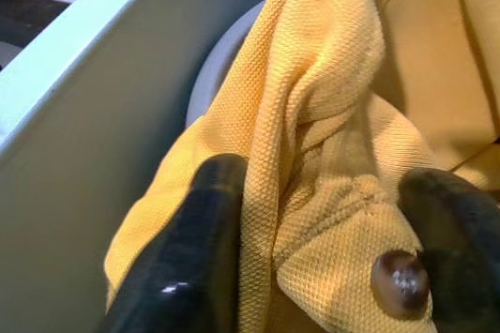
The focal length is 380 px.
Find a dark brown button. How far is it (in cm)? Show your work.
Location: (401, 282)
Edge pixels: (400, 250), (400, 319)
Size in pixels = 319 - 250 = 69 px
Real size ≈ 1.2 cm
Distance from the camera = focal length · real size / size in pixels = 380 · 1.2 / 69 = 6.6 cm
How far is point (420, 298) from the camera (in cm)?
6.8
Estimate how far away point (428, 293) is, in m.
0.071
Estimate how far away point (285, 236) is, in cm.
7.7
